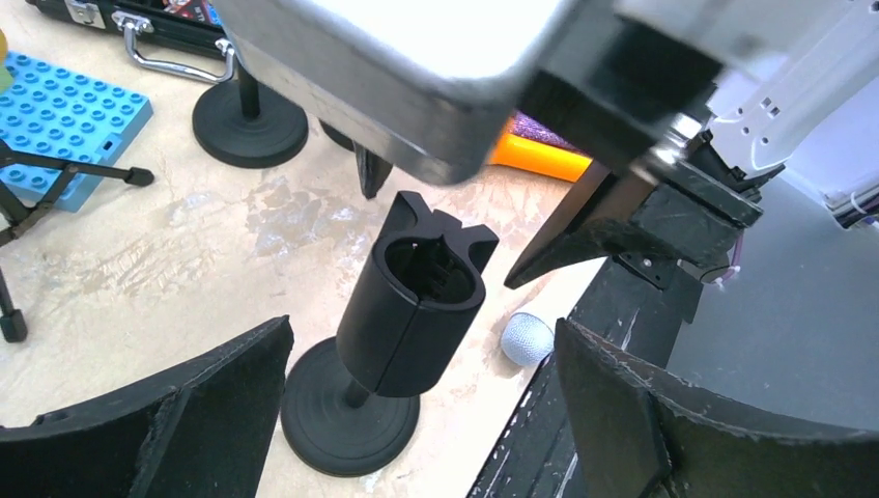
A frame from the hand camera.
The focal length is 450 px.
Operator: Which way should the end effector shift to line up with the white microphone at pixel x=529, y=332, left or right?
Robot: Right.
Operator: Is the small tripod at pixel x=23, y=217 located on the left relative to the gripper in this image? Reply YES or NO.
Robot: YES.
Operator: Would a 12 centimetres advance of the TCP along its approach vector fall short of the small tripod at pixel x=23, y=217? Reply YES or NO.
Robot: YES.
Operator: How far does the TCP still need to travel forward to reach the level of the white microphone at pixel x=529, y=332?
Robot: 5.0 inches.
